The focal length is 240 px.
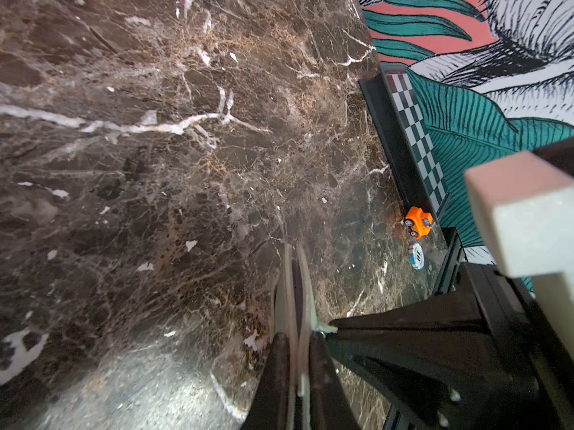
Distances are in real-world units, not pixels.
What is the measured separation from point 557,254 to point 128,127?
20.7 centimetres

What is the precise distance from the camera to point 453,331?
11.0cm

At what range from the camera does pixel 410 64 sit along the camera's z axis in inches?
19.39

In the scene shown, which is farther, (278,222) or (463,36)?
(463,36)

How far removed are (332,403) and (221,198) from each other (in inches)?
5.93

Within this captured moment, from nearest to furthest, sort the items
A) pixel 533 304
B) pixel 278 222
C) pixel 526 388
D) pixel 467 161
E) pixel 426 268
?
pixel 526 388
pixel 533 304
pixel 278 222
pixel 426 268
pixel 467 161

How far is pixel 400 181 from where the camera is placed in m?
0.389

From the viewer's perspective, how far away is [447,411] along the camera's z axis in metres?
0.112

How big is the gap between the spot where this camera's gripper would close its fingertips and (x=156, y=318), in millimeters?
95

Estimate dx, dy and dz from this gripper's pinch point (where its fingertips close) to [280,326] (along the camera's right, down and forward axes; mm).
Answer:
(-6, -4, 7)

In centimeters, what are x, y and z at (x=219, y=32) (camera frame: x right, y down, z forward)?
(-6.0, -15.3, 21.5)

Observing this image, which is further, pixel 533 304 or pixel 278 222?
pixel 278 222

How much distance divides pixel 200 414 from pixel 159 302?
0.068m

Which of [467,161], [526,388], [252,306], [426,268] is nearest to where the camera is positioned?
[526,388]

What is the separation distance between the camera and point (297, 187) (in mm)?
242

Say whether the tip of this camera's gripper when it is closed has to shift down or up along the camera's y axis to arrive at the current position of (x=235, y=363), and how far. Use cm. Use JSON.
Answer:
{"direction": "down", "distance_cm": 4.7}

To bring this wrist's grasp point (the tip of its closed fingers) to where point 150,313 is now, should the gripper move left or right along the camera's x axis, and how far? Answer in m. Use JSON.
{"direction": "left", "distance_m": 0.082}

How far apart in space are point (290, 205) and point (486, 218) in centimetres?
16.8

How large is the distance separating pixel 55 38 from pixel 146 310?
6.01 inches

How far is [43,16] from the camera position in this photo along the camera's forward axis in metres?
0.137

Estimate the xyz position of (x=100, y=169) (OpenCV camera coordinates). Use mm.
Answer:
(-106, -24, 142)

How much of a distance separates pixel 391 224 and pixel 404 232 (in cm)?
4.2

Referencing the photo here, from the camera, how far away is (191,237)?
0.167 m

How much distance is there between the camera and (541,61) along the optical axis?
0.373 meters

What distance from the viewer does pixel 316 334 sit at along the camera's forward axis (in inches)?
3.54

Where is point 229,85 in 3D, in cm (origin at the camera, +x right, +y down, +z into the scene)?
(-5.0, -10.6, 21.1)

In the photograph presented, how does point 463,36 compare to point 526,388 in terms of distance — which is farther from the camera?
point 463,36
